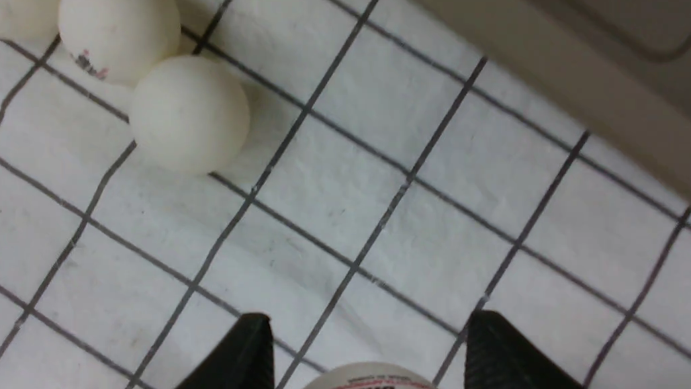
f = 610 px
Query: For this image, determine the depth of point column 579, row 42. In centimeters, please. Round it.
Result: ~15 centimeters
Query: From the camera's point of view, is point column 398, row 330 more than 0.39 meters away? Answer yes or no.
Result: no
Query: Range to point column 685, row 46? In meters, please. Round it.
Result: ~0.23 meters
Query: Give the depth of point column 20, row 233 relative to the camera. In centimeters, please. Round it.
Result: ~23 centimeters
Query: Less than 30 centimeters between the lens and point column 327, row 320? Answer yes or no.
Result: yes
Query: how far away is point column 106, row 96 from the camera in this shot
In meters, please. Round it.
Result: ~0.23 meters
